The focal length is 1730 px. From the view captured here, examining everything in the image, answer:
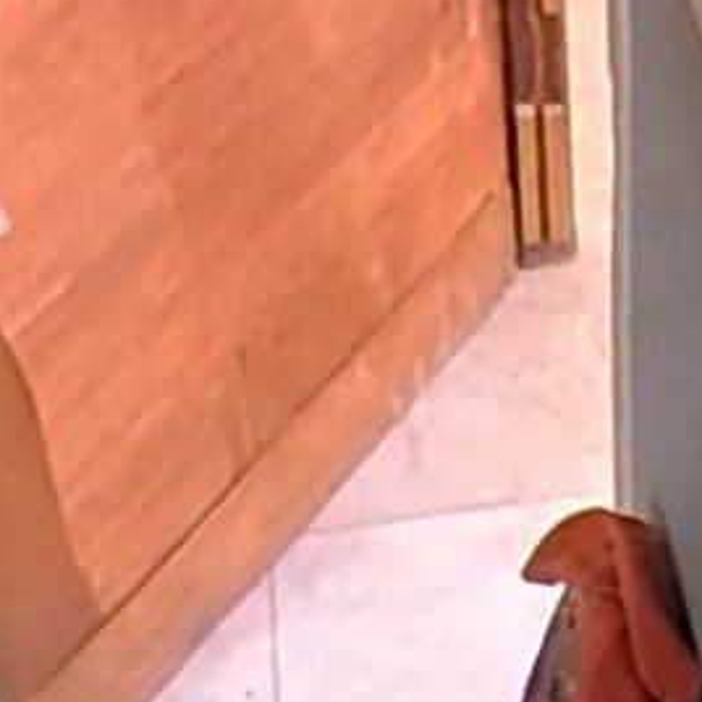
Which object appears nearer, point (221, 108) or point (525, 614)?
point (221, 108)

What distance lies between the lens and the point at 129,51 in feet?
4.50

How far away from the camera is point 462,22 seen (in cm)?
172.9

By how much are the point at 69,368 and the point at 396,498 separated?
19.97 inches

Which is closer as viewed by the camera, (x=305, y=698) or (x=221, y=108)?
(x=221, y=108)

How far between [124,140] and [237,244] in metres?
0.20

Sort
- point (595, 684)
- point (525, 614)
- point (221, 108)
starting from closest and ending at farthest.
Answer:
point (595, 684) → point (221, 108) → point (525, 614)

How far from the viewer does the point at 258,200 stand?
1571 millimetres

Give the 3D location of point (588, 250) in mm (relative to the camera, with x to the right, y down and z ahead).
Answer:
(289, -123, 2101)

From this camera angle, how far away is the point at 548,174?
6.418 ft

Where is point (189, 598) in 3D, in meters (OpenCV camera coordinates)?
(-0.151, 0.234, 1.674)

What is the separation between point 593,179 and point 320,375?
1.775ft

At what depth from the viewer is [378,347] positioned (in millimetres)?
1797

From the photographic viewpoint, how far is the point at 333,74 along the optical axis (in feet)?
5.26

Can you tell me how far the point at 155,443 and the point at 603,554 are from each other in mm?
741

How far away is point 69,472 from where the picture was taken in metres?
1.48

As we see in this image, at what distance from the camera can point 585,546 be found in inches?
34.96

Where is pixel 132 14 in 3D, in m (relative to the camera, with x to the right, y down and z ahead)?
(-0.167, -0.259, 1.354)

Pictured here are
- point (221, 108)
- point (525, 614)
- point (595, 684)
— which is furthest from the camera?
point (525, 614)

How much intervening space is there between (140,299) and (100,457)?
0.452 ft

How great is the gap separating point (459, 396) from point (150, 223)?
0.57 m

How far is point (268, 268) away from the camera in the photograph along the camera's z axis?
5.349 feet
